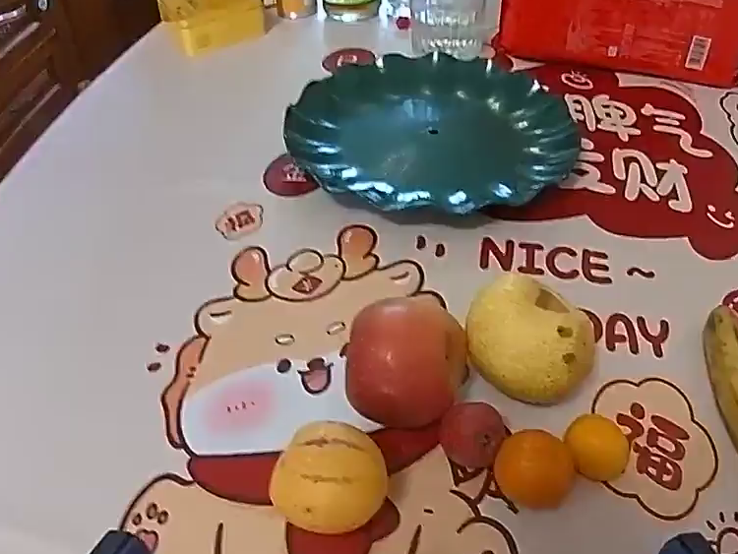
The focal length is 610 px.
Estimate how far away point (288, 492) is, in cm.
26.4
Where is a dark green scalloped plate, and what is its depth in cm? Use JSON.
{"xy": [447, 134], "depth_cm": 47.4}
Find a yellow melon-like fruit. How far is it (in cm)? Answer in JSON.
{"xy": [534, 346], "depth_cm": 29.4}
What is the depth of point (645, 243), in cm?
41.3
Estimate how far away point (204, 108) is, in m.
0.525
